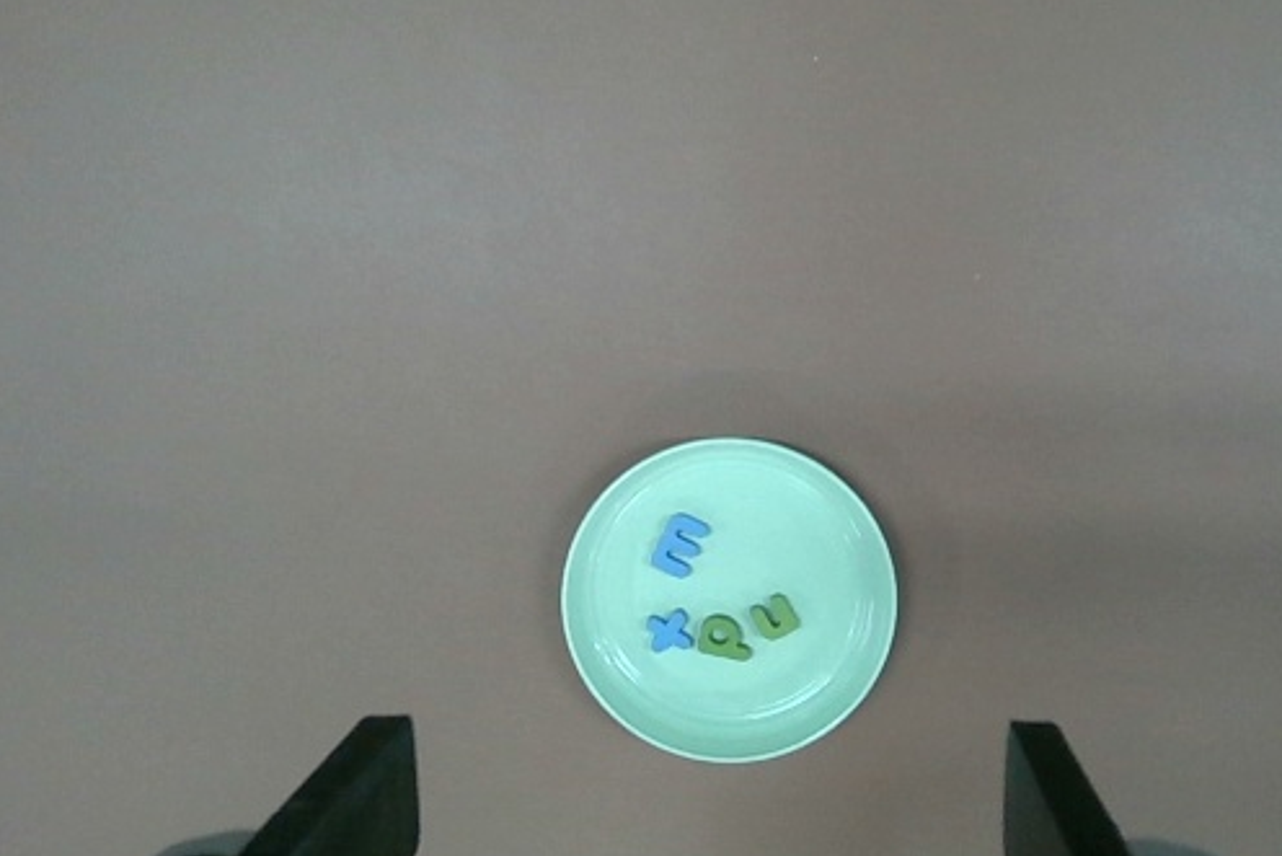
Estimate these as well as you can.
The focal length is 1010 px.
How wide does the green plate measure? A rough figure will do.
20 cm
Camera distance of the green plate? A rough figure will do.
62 cm
